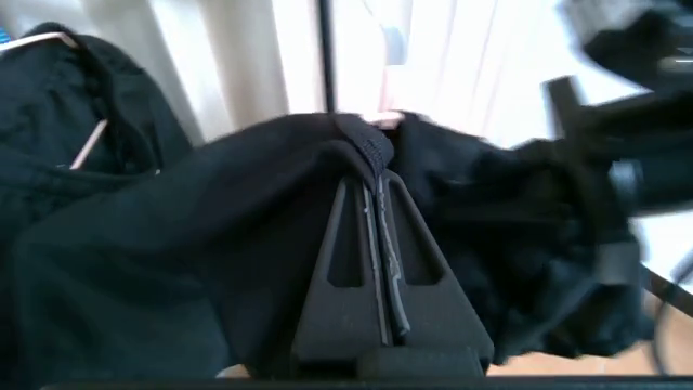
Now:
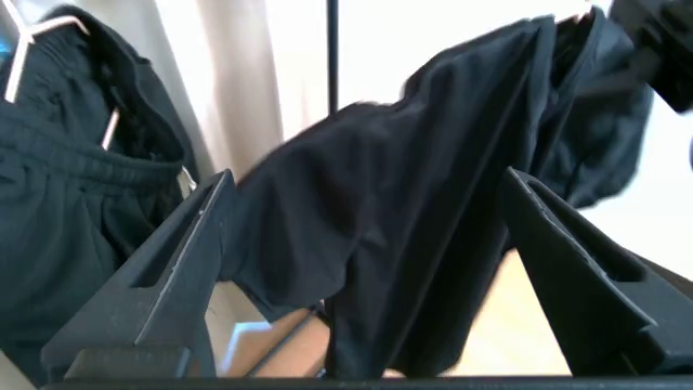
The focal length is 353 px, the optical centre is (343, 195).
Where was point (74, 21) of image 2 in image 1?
[57, 36]
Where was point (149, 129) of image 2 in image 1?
[125, 140]
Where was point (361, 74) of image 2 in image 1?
[379, 82]
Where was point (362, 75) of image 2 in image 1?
[381, 83]
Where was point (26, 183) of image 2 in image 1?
out of view
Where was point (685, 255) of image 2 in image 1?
out of view
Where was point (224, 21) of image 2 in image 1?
[233, 31]
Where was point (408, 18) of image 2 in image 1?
[432, 25]
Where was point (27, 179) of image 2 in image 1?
out of view
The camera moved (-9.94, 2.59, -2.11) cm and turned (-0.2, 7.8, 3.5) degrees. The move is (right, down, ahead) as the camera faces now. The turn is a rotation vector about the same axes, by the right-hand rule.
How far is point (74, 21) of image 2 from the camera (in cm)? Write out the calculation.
Match in image 1: (57, 36)
Lens distortion: small
Corrected for the turn = (57, 36) rotated by (0.2, -7.8, -3.5) degrees = (-45, 34)
Parallax in x = -45 - 74 = -119 px
Pixels from centre = -45 - 343 = -388 px
Depth = (focal length * move right - pixels from centre * move ahead) / parallax = (353 * (-9.94) - (-388) * (-2.11)) / (-119) = (-3508.82 - 818.68) / (-119) = -4327.5 / (-119) = 36.4 cm
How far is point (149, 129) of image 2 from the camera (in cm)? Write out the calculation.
Match in image 1: (125, 140)
Lens distortion: small
Corrected for the turn = (125, 140) rotated by (0.2, -7.8, -3.5) degrees = (48, 149)
Parallax in x = 48 - 149 = -101 px
Pixels from centre = 48 - 343 = -295 px
Depth = (focal length * move right - pixels from centre * move ahead) / parallax = (353 * (-9.94) - (-295) * (-2.11)) / (-101) = (-3508.82 - 622.45) / (-101) = -4131.27 / (-101) = 40.9 cm
